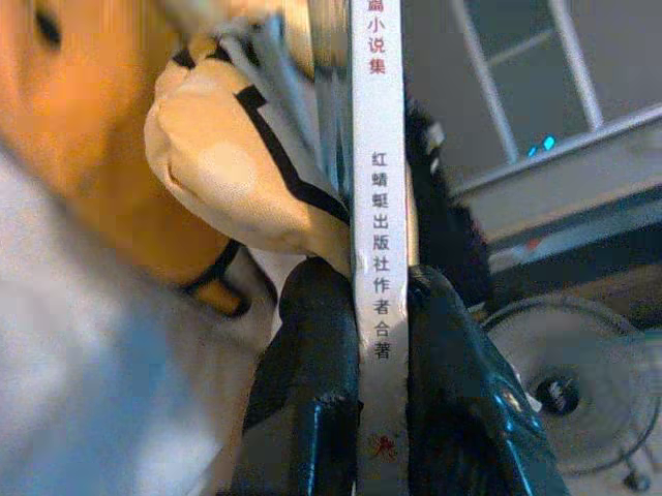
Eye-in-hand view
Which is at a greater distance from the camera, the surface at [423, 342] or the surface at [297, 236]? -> The surface at [297, 236] is farther.
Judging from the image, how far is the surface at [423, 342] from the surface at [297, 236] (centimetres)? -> Around 3.3 centimeters, point to point.
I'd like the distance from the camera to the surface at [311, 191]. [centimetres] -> 8.8 centimeters.
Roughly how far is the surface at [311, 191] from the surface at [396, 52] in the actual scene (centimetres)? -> About 3.1 centimeters apart.
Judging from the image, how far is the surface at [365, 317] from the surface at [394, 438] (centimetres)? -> I get 2.1 centimeters.
